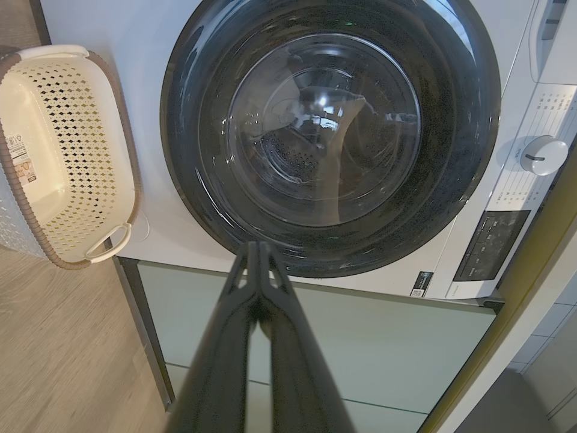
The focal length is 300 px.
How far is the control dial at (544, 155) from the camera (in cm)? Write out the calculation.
Real size ≈ 5.7 cm
Edge pixels: (536, 174), (552, 137)
Size in the image = √((552 - 536)² + (174 - 137)²) = 40 px
Depth = focal length × real size / size in the image = 300 × 5.7 / 40 = 42.8 cm
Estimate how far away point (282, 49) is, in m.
0.412
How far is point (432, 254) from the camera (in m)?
0.519
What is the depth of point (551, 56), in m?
0.379
